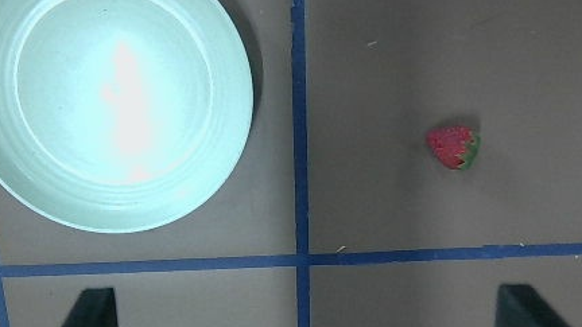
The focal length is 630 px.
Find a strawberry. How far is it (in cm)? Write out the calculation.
Location: (454, 144)
Edge pixels: (430, 148), (477, 148)
Span in the image = 477 - 430 = 47 px
True span ≈ 3.1 cm
Distance = focal length · true span / span in the image = 630 · 3.1 / 47 = 41.6 cm
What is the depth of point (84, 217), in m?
0.451
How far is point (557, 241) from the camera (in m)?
0.479
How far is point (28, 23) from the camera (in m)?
0.425
